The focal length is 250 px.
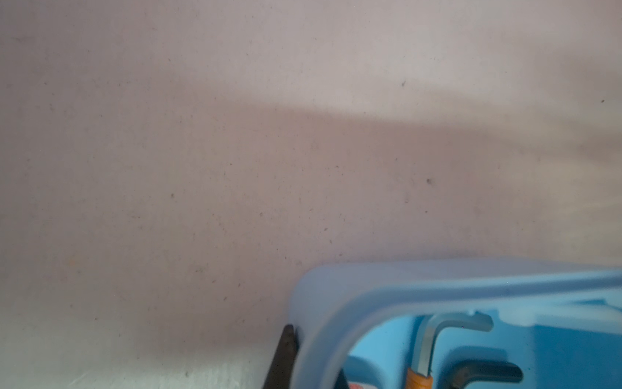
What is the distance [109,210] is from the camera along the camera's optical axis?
0.323 feet

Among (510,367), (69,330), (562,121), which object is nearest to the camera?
(69,330)

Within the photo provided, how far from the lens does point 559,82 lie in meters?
0.193

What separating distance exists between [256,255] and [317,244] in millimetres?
31

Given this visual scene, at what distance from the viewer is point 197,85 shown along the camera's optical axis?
0.113m

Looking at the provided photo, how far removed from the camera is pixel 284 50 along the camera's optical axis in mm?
127

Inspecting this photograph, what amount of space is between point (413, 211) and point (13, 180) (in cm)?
18.0

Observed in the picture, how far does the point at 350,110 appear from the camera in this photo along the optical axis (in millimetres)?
136

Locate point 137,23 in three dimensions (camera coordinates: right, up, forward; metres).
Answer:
(-0.076, 0.070, 0.107)

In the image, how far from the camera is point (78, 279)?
94 mm

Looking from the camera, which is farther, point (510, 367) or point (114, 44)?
point (510, 367)

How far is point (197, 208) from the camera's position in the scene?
0.357 ft

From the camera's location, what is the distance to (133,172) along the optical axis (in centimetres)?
10.2

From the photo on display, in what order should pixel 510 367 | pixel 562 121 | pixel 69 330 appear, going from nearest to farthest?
pixel 69 330
pixel 510 367
pixel 562 121

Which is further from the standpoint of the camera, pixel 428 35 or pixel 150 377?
pixel 428 35

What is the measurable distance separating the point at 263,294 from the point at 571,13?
30.0 cm

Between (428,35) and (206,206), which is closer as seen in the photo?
(206,206)

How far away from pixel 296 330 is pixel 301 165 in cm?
7.0

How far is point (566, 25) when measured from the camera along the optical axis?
20.1 cm

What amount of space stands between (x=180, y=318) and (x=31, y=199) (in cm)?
7.1

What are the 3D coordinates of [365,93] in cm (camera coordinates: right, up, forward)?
(3.0, 5.2, 13.9)

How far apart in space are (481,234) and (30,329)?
8.85 inches

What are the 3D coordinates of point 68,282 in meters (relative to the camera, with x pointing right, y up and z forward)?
(-0.095, -0.032, 0.093)
